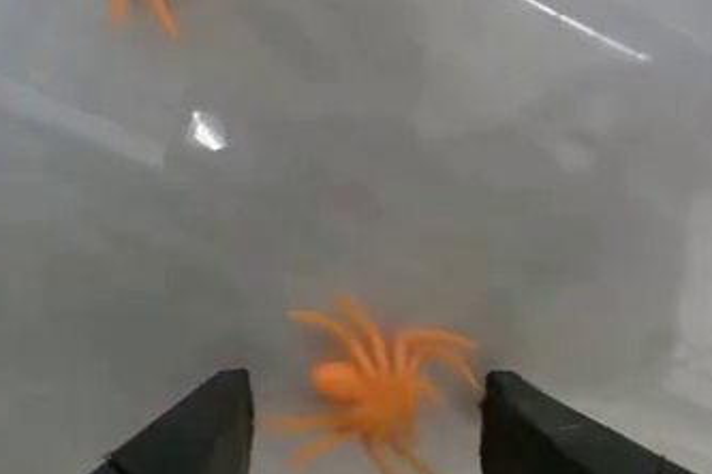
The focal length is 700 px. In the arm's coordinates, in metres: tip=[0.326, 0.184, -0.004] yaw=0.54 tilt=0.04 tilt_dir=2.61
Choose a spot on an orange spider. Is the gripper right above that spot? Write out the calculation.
Orange spider: pixel (373, 387)
Where the gripper would land: (377, 403)
Error right in the image ≈ -0.001 m
Error up in the image ≈ 0.003 m
Image right, in the arm's axes = (cos(yaw), sin(yaw)) = (cos(0.54), sin(0.54)) = (0.858, 0.514)
Image up, in the arm's axes = (-sin(yaw), cos(yaw)) = (-0.514, 0.858)
Move = error right × image right + error up × image up = -0.001 × (0.858, 0.514) + 0.003 × (-0.514, 0.858) = (-0.002, 0.002) m
New position = tip + move = (0.326, 0.184) + (-0.002, 0.002) = (0.324, 0.186) m
Distance to move = √((-0.002)² + 0.002²) = 0.003 m
Lined up (within 0.02 m)? 0.003 < 0.02, so yes
